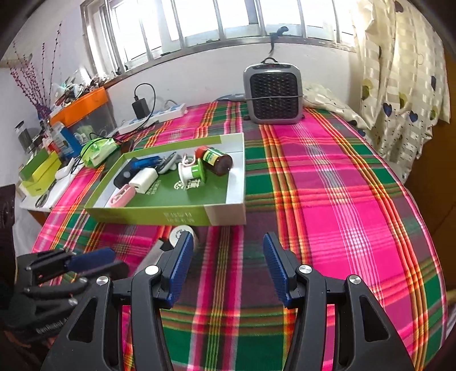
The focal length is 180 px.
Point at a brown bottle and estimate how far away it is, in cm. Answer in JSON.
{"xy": [219, 163], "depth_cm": 22.7}
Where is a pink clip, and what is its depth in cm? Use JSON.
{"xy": [124, 196], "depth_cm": 23.1}
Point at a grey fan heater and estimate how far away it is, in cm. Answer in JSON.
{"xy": [273, 85], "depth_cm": 27.9}
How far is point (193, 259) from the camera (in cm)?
16.4
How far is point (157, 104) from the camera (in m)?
0.579
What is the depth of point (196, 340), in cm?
10.4
